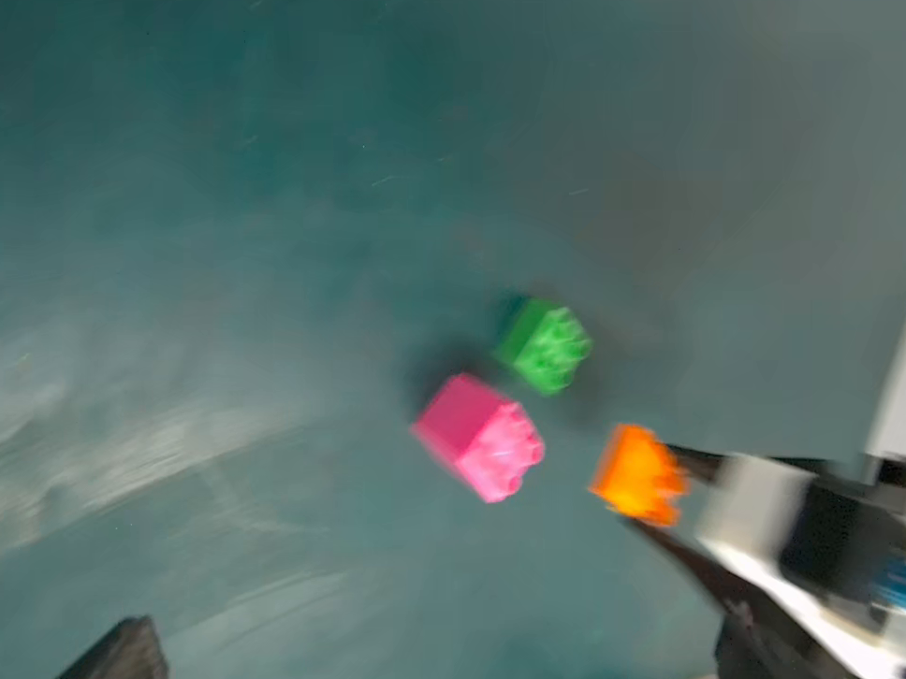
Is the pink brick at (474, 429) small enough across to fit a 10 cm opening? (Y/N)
Y.

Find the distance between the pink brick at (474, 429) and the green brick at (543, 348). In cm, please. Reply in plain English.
About 5.9 cm.

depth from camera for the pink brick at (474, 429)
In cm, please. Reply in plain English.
About 26.3 cm.

